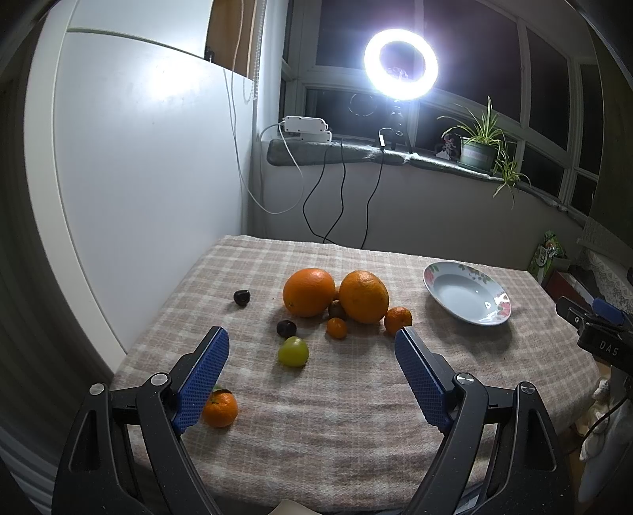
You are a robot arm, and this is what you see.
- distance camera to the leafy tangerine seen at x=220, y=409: 17.7 cm.
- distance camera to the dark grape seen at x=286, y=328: 29.5 cm.
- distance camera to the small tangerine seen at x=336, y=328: 30.0 cm.
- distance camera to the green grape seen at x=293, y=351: 25.2 cm.
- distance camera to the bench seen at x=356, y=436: 18.7 cm.
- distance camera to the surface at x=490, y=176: 63.8 cm.
